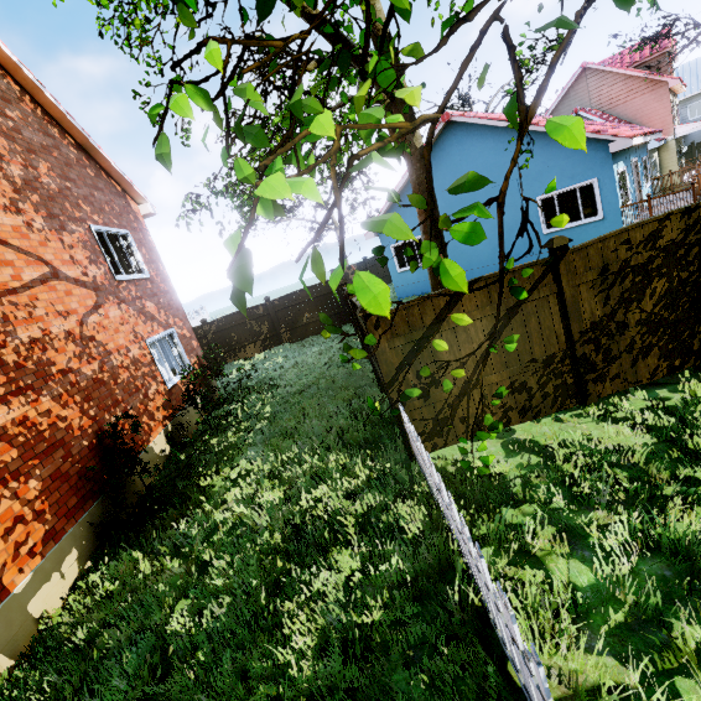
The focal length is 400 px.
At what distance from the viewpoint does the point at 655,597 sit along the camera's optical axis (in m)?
2.99

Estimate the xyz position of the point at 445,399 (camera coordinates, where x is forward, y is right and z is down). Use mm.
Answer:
(6032, 1445, 751)

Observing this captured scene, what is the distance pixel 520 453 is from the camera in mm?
5457

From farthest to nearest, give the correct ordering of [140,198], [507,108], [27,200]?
[140,198]
[27,200]
[507,108]

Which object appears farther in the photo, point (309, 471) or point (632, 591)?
point (309, 471)

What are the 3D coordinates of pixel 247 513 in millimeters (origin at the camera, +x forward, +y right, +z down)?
(5869, -1537, 2429)

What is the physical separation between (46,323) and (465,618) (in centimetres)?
787

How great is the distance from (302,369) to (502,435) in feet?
27.1

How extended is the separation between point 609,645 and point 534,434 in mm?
3112

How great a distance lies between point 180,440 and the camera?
33.6 ft

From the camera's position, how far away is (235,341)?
1862 cm

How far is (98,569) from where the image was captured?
6.06 meters

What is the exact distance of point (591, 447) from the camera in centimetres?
514

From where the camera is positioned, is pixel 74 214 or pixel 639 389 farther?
pixel 74 214

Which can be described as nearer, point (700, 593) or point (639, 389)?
point (700, 593)

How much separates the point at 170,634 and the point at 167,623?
0.78 ft

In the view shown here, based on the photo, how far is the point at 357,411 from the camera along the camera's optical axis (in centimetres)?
835

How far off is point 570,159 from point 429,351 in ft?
40.5

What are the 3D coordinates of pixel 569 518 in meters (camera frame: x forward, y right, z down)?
(4.17, 2.31, 1.78)

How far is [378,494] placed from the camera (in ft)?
18.0

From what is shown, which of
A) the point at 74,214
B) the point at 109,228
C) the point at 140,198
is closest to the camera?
the point at 74,214

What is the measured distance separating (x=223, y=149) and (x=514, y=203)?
16.2 meters

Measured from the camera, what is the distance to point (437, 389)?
236 inches
